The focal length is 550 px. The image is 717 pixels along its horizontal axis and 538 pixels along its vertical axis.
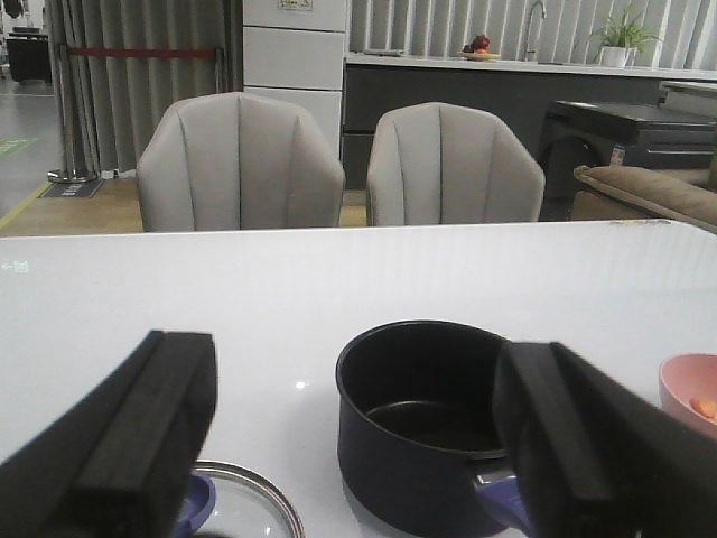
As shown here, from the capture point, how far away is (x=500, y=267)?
85.5cm

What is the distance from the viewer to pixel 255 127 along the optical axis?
4.517 feet

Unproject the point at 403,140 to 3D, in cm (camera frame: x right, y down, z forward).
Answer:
(11.4, -26.5, 140.8)

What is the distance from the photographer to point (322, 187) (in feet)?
4.386

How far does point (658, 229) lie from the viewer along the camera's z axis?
3.530ft

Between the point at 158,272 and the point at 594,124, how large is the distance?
1896 millimetres

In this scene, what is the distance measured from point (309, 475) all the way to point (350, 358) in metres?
0.096

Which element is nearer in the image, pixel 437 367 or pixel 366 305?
pixel 437 367

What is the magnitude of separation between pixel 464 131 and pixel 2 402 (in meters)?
1.220

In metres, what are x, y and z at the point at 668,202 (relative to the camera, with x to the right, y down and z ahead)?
(0.901, -0.122, 1.618)

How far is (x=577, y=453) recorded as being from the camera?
80 mm

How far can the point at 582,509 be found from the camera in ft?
0.242

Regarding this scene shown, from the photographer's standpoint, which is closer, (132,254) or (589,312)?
(589,312)

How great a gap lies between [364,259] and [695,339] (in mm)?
449

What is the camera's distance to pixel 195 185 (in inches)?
52.33

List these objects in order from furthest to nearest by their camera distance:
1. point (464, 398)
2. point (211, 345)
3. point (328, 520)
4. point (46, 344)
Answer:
point (46, 344), point (464, 398), point (328, 520), point (211, 345)

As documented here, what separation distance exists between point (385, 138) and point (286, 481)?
106.2cm

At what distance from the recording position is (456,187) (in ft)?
4.819

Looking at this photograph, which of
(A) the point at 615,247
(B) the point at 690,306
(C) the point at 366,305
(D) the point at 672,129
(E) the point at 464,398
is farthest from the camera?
(D) the point at 672,129

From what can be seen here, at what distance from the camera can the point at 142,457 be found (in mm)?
73

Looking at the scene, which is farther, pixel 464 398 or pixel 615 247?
pixel 615 247

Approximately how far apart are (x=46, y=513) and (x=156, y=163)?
1266mm

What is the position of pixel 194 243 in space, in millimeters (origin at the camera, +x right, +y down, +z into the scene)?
(-263, 0, 877)
